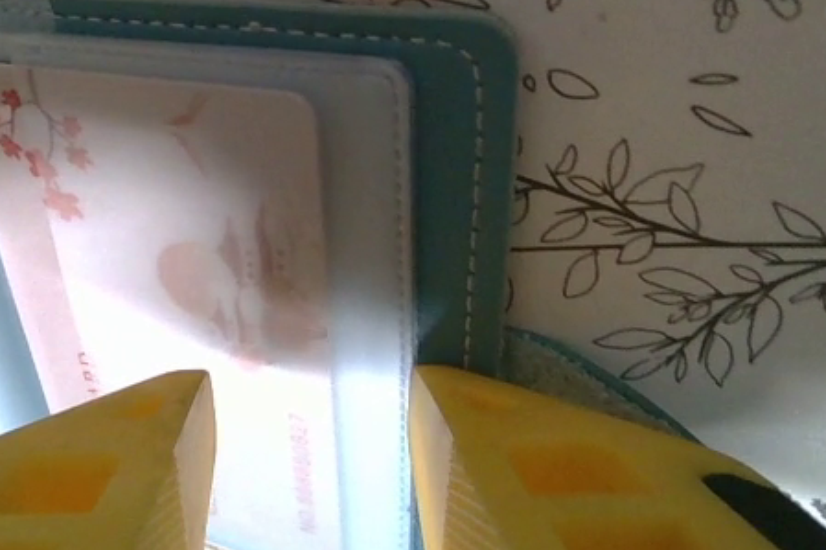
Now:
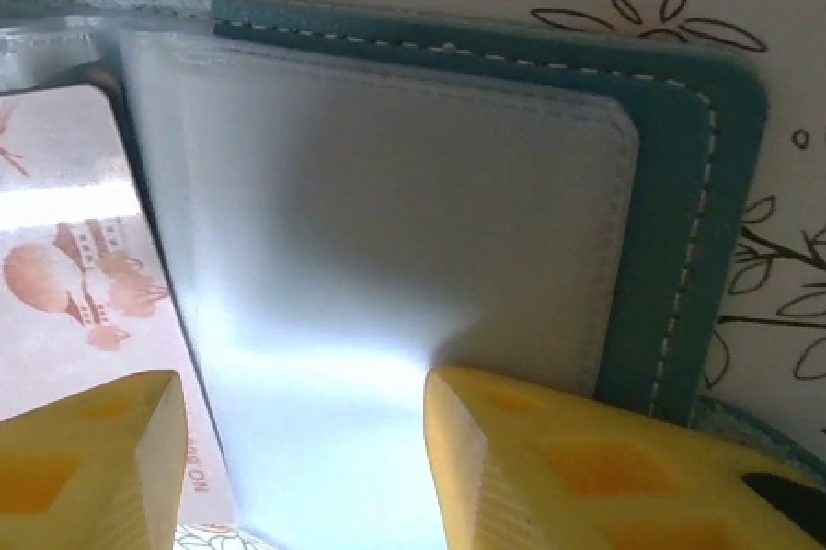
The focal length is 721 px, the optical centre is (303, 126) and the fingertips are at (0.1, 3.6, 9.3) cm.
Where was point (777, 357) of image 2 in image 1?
[548, 280]
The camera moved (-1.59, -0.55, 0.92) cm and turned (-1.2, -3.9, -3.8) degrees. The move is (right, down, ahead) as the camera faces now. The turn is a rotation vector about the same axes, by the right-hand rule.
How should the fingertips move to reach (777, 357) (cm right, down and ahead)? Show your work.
Match in image 1: (548, 280)
Lens distortion: small
With the camera's turn undone = (548, 280) rotated by (1.2, 3.9, 3.8) degrees = (592, 286)
Shift in x = 592 − 777 = -185 px
Pixels from centre = 592 − 303 = 289 px
Depth = (focal length × move right − pixels from centre × move ahead) / shift = (721 × (-1.59) − 289 × 0.92) / (-185) = (-1146.39 − 265.88) / (-185) = -1412.27 / (-185) = 7.6 cm
Right of the camera = (x − centre x) × depth / focal length = (777 − 303) × 7.6 / 721 = 5.0 cm
Down from the camera = (y − centre y) × depth / focal length = (357 − 126) × 7.6 / 721 = 2.4 cm
From the fingertips = (right, down, depth) − fingertips = (5.0, 2.4, 7.6) − (0.1, 3.6, 9.3) = (4.9, -1.2, -1.7) cm
Between the fingers? no
